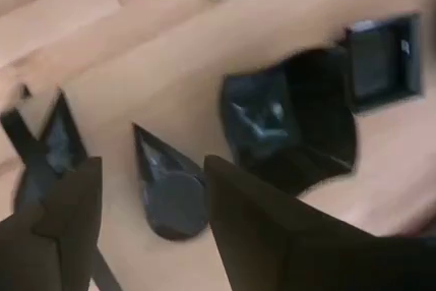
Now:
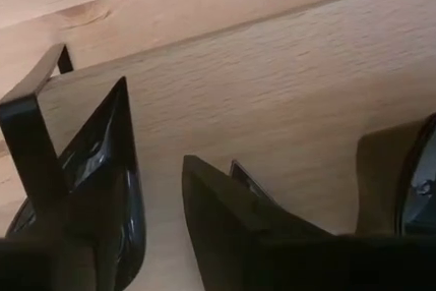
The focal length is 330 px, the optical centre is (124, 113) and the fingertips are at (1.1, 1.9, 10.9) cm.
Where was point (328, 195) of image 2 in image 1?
[206, 137]
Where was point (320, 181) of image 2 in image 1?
[201, 127]
